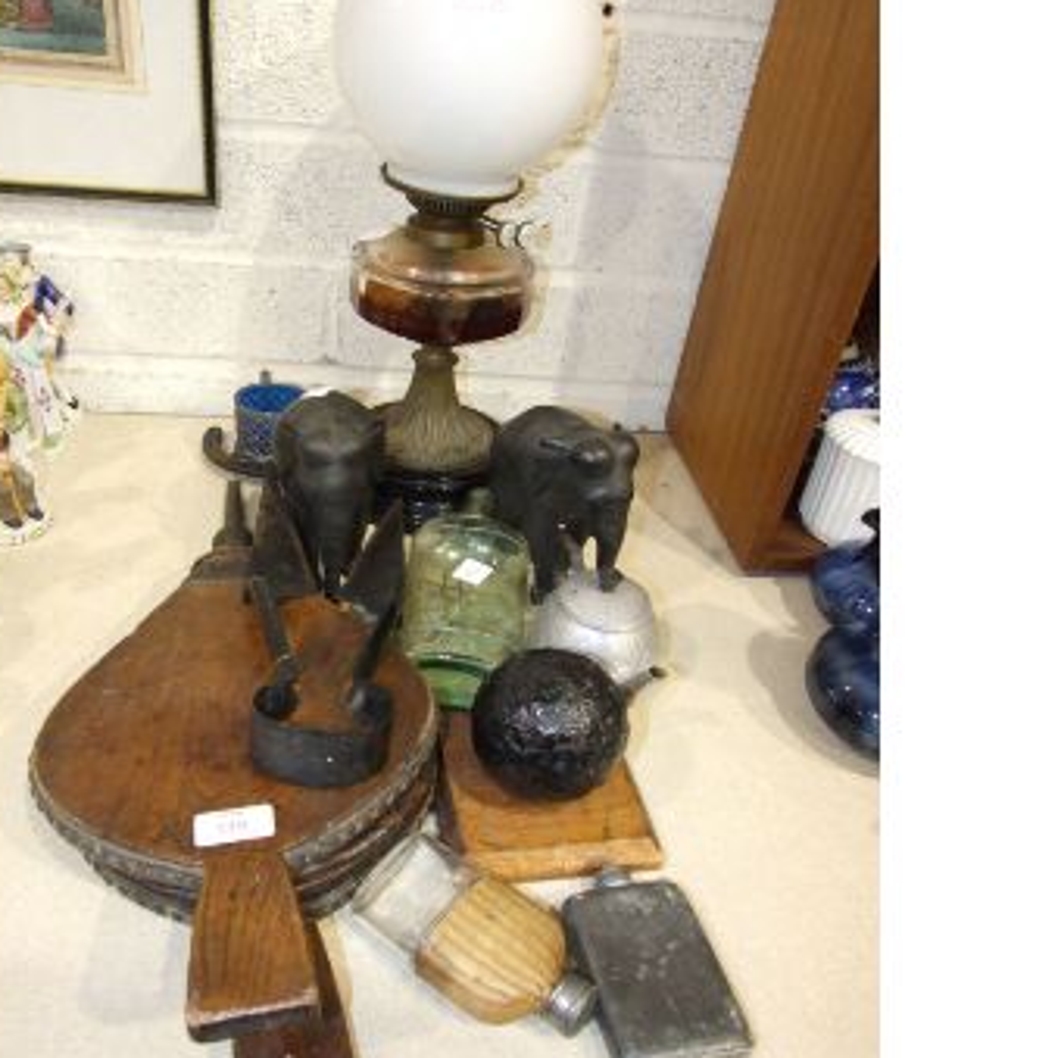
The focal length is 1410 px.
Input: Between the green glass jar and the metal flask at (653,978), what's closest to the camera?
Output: The metal flask is nearer.
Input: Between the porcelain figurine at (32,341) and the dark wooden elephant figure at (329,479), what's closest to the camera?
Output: The dark wooden elephant figure is nearer.
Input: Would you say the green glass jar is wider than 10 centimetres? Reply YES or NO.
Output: NO
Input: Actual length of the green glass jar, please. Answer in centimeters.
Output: It comes to about 14.7 centimetres.
